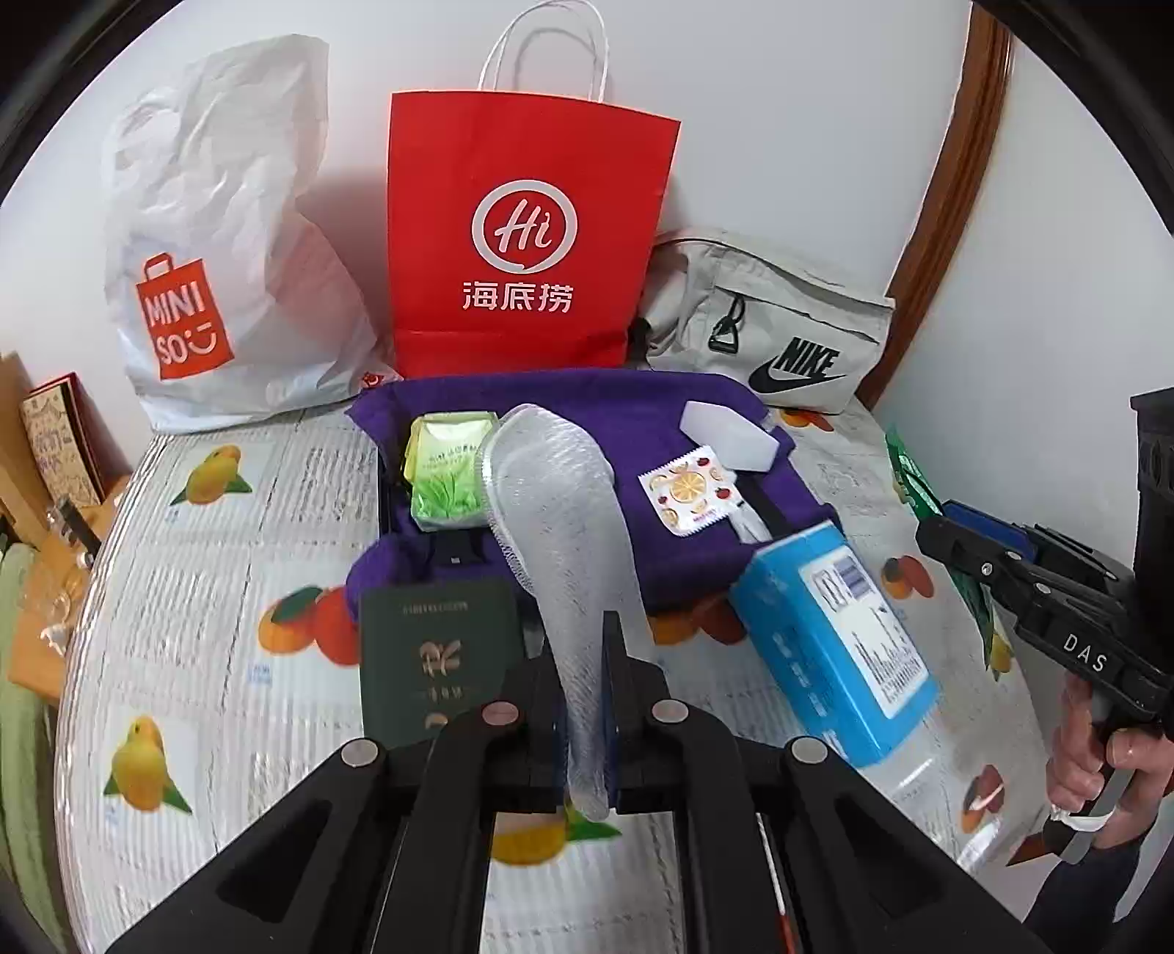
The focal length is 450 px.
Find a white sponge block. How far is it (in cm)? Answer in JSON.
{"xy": [727, 434], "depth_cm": 36.3}
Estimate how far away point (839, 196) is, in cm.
42.2
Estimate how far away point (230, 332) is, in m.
0.233
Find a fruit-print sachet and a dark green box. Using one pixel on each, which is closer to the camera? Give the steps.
Fruit-print sachet: at (687, 500), depth ~ 34.1 cm
Dark green box: at (430, 661), depth ~ 18.2 cm
Depths: 18.2 < 34.1
Closer: dark green box
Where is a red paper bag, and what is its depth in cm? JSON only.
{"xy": [525, 243], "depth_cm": 32.2}
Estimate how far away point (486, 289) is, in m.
0.349
